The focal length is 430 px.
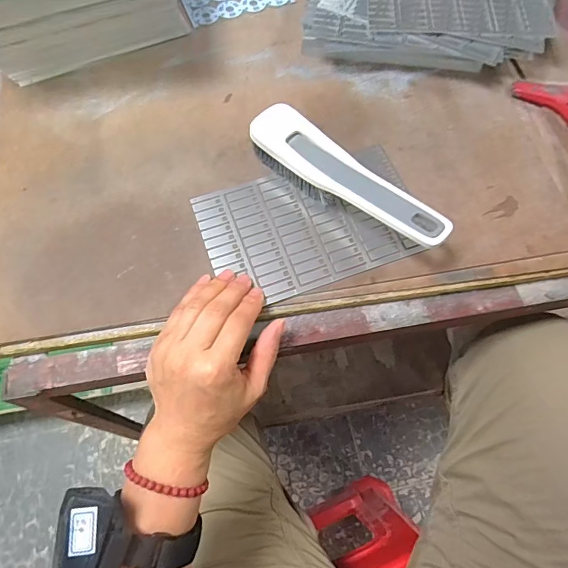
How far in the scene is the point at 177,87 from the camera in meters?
0.45

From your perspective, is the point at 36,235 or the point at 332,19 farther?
the point at 332,19

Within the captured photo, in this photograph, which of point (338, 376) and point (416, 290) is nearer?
point (416, 290)

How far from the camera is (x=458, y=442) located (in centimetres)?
43.2

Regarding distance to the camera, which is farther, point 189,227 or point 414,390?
point 414,390

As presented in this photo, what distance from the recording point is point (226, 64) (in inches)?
18.21

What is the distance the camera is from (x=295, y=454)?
101.6 cm

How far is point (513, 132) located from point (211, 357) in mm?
370

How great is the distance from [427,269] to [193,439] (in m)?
0.23

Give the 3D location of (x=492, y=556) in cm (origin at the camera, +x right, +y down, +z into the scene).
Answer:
(18.5, 24.2, 37.9)

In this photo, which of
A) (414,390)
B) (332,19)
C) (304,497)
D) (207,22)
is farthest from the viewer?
(304,497)

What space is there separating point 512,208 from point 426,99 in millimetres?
148

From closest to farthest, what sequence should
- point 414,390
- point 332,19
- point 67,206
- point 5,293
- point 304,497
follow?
point 5,293 → point 67,206 → point 332,19 → point 414,390 → point 304,497

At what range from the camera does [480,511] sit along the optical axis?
39.6cm

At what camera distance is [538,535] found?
35.6 cm

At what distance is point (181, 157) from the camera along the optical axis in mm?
412

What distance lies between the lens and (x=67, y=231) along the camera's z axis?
14.86 inches

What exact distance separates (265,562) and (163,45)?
564 mm

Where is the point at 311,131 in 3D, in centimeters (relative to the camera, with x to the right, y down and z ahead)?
(2.5, -13.7, 38.4)

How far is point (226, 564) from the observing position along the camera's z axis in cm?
43.1

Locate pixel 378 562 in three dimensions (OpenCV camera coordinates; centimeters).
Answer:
(11.7, 34.6, 53.0)

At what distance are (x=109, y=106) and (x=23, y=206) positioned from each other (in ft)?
0.45

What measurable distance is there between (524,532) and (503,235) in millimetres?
254
